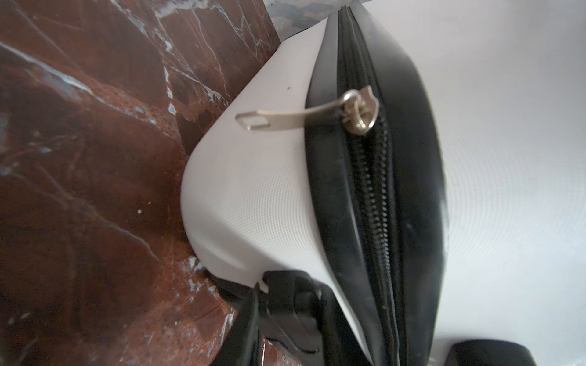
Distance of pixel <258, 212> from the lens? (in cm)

9.0 cm.

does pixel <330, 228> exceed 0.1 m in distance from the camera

No.

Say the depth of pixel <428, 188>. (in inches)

2.6 in.

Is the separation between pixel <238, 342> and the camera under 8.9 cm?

Yes.

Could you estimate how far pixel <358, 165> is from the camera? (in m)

0.074 m.

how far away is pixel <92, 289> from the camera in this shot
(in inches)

3.2 in.

